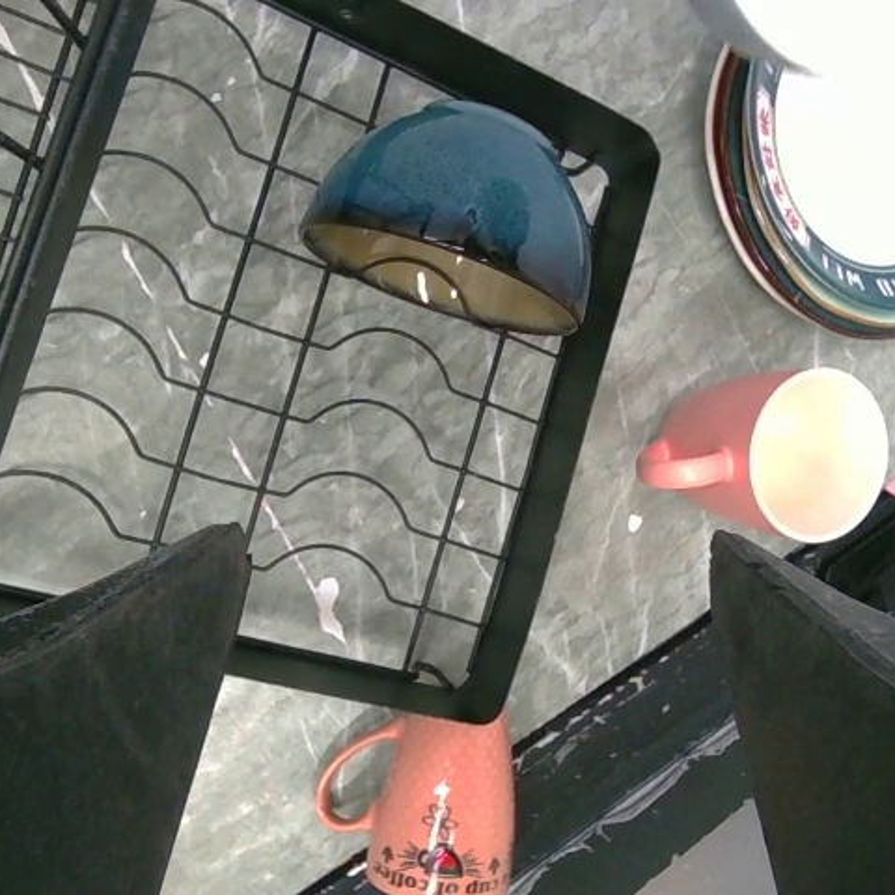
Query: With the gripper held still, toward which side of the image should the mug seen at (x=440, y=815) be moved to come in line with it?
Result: Right.
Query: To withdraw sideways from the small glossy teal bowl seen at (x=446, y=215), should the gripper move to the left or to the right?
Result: Right.
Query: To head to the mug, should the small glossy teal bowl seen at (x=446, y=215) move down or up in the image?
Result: Down.
